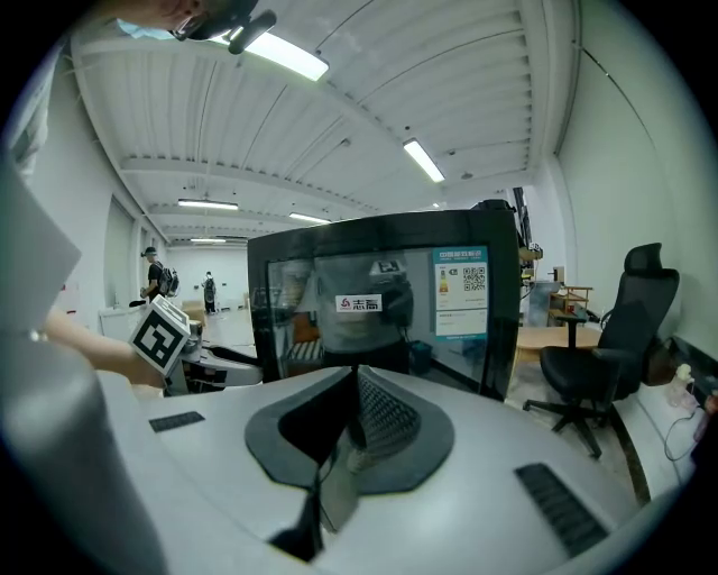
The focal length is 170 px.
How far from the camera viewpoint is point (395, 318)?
204mm

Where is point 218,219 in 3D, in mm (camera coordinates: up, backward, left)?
(1695, -3543, 3738)

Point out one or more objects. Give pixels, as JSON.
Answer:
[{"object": "black office chair", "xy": [610, 337]}]

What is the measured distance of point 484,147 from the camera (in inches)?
71.96

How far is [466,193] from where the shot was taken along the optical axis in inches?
118.16

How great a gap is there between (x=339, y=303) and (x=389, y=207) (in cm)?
470.7

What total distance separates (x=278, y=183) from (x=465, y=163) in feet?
10.875

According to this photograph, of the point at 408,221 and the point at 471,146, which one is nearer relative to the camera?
the point at 408,221

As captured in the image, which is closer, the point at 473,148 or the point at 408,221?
the point at 408,221

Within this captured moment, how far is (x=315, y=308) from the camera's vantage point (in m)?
0.227

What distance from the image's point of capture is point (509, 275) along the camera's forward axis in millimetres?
168

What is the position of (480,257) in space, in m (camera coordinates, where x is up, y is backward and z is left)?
(0.031, -0.176, -0.144)

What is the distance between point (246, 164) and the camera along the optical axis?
2044 millimetres

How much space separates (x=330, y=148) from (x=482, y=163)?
2594 millimetres

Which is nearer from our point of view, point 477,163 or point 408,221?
point 408,221

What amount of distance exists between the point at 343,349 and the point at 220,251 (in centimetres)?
613.2

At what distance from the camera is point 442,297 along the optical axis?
19.1cm

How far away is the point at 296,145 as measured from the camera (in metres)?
1.903
